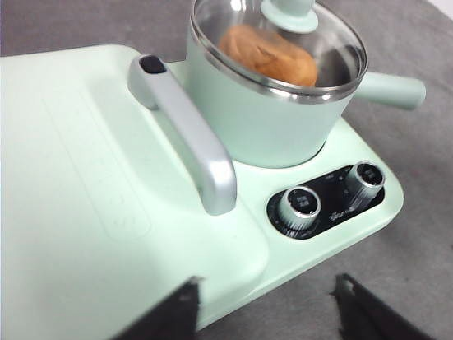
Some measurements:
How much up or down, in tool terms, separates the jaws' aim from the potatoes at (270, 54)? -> Just 7 cm up.
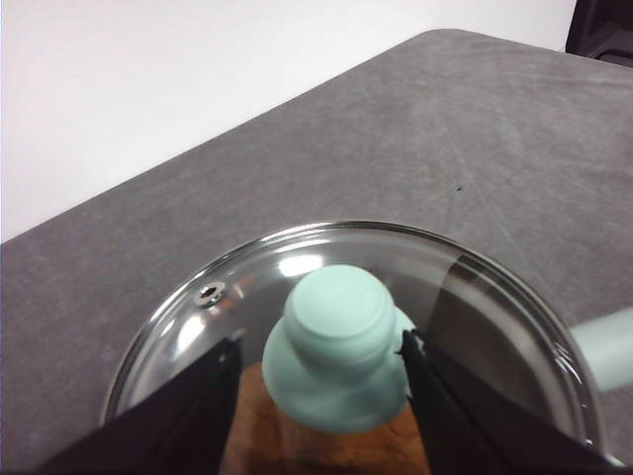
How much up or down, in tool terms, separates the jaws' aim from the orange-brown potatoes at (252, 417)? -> Just 4 cm down.
